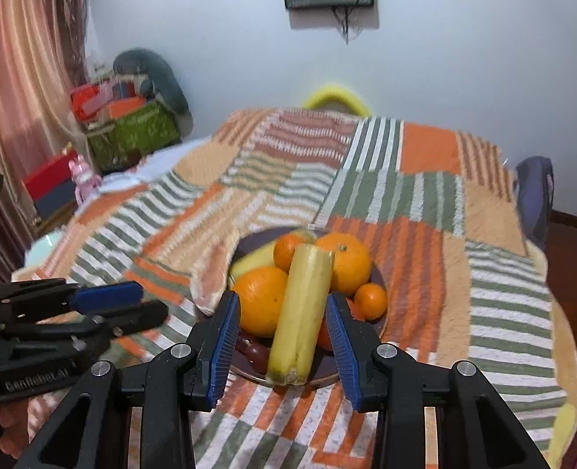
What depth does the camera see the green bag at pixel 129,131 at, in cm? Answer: About 123.1 cm.
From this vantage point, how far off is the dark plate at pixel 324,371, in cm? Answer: About 20.6 cm.
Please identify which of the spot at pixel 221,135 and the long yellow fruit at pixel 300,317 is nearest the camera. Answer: The long yellow fruit at pixel 300,317.
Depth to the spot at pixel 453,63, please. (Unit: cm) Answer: About 86.6 cm.
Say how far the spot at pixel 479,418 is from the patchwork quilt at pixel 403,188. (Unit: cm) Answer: About 38.7 cm.
